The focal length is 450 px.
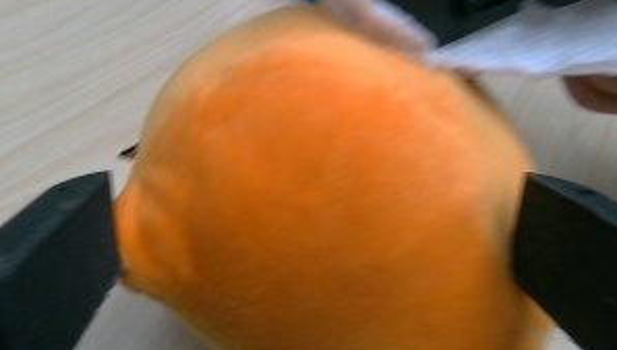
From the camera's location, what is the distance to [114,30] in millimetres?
282

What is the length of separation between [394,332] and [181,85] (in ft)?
0.240

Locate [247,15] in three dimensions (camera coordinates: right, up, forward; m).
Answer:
(-0.044, 0.114, 0.315)

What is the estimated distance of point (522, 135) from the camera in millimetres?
266

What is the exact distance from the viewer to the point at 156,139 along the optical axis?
0.317 feet

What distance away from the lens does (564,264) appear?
8.3cm

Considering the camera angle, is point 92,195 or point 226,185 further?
point 226,185

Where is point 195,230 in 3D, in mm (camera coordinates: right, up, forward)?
(-23, -11, 90)

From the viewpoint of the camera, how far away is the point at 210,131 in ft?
0.339

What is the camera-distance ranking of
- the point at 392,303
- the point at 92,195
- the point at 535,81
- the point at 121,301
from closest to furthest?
the point at 92,195 < the point at 392,303 < the point at 121,301 < the point at 535,81

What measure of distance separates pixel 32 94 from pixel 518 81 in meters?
0.298

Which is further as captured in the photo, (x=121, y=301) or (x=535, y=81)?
(x=535, y=81)

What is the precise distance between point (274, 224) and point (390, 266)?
26 mm

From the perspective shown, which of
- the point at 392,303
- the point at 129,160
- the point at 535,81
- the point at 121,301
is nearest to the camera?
the point at 392,303

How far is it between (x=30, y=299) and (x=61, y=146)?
0.175 meters

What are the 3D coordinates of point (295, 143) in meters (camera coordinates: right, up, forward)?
(-0.003, 0.007, 0.100)

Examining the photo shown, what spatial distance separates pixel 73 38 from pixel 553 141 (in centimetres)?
29.5

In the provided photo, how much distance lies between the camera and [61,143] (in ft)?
0.694

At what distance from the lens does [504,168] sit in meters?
0.103

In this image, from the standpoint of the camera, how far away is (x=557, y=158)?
0.847ft

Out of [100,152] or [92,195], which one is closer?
[92,195]

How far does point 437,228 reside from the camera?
9.7 cm

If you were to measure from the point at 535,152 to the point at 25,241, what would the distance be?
25.9cm
